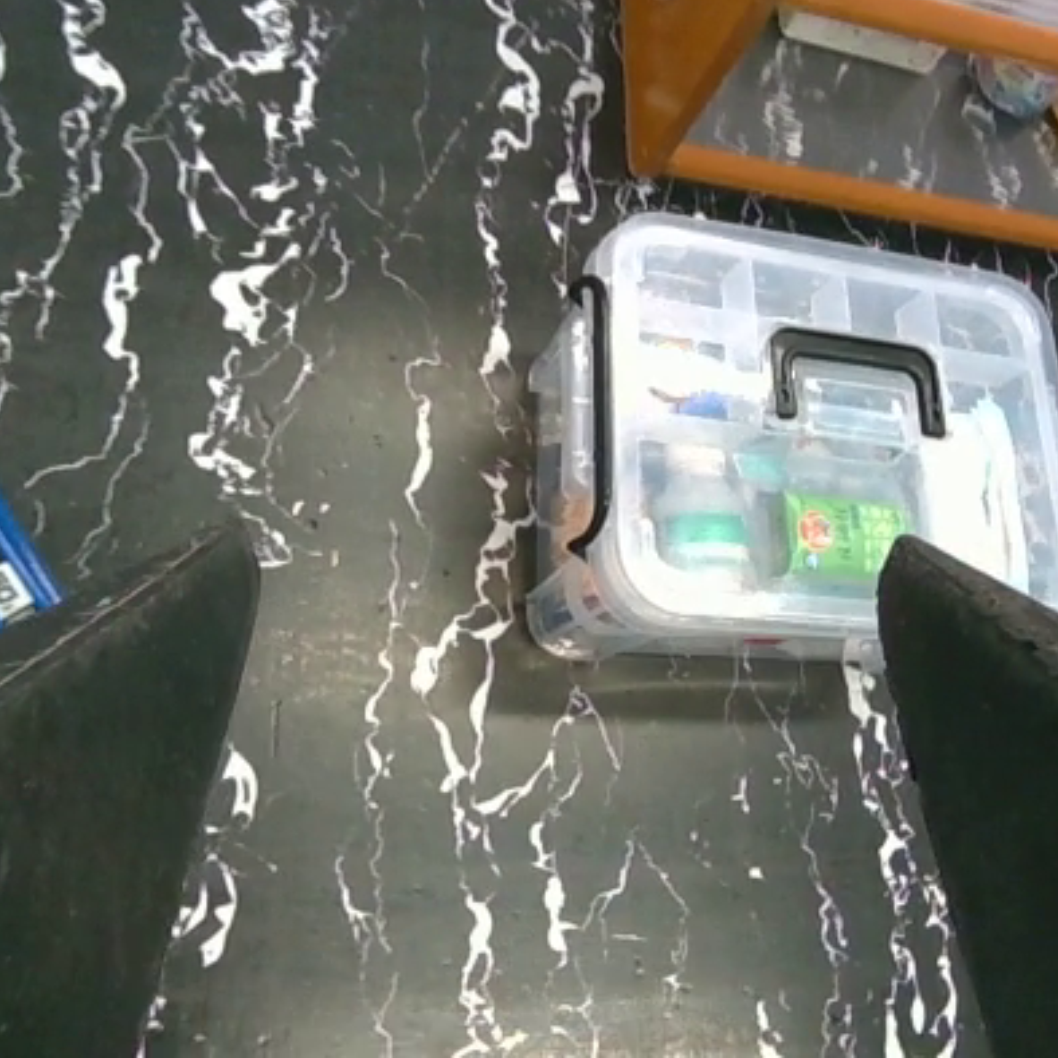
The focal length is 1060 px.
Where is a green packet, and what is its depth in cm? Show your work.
Position in the image: (841, 541)
Endpoints: (841, 580), (847, 500)
Apparent span = √((847 − 841)² + (580 − 500)²) = 80 px
True span ≈ 3.2 cm
Depth = focal length × true span ÷ apparent span = 1060 × 3.2 ÷ 80 = 42.4 cm
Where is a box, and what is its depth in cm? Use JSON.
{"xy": [763, 406], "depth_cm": 41.2}
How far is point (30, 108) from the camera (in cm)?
49.6
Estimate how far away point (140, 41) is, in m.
0.527
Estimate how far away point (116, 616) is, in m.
0.107
